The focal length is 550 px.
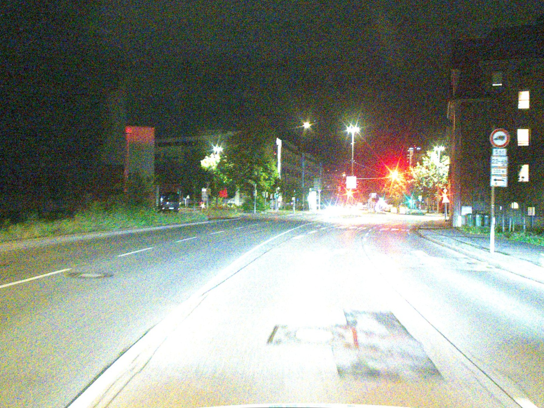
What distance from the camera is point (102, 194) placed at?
46261 millimetres

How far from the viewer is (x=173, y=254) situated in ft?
54.4

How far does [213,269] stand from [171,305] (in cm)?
480

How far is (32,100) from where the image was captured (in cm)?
3669

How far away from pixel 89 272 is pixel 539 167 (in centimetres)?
4019

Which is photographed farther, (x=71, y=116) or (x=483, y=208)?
(x=483, y=208)

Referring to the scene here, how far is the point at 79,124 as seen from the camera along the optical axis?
34333 millimetres

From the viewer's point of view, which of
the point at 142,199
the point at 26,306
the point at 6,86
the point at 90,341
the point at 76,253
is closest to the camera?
the point at 90,341

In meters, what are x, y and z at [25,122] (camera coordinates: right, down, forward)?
(-14.31, -4.50, 32.13)

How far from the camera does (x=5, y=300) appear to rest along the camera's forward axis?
8.55 meters

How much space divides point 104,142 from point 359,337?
3446cm

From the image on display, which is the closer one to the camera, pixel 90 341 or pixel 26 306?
pixel 90 341

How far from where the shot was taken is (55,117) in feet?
109

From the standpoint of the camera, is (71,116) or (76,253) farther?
(71,116)

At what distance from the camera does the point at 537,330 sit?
7043 mm

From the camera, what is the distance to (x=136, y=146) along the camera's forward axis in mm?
78921

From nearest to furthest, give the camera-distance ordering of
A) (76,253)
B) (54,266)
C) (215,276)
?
(215,276), (54,266), (76,253)

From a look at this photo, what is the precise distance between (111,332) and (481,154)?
1654 inches

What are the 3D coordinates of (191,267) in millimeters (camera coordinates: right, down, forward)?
(-1940, 1471, 13374)

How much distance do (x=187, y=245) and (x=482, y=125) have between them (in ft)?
106

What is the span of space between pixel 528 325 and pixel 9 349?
6.41 meters

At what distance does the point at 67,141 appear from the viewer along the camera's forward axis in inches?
1356

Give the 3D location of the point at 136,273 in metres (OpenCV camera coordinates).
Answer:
(-2.95, 1.44, 12.04)
